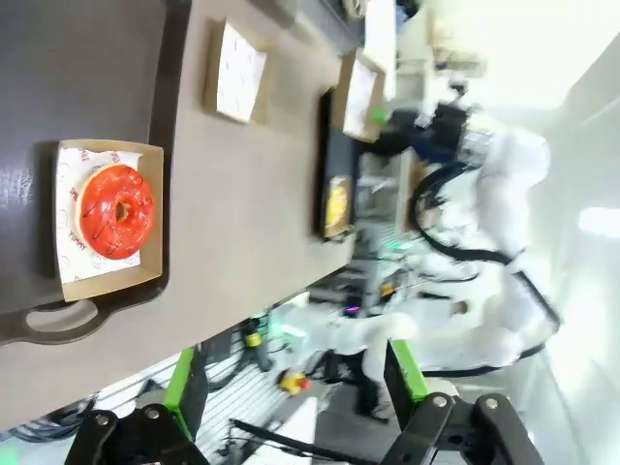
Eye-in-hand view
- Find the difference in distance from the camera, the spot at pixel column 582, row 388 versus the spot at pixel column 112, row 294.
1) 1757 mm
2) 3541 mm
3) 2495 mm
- 1
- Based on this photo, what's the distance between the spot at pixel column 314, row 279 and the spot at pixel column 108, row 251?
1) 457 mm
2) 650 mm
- 2
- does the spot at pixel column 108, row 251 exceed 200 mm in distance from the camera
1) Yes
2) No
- 1
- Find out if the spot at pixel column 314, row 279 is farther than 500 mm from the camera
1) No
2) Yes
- 2
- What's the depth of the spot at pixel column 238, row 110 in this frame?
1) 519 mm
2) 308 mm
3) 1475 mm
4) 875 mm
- 1
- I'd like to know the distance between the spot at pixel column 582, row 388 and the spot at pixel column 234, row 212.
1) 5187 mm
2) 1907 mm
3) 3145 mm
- 3
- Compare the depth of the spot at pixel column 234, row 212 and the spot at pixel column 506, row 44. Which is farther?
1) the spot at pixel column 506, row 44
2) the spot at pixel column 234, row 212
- 1
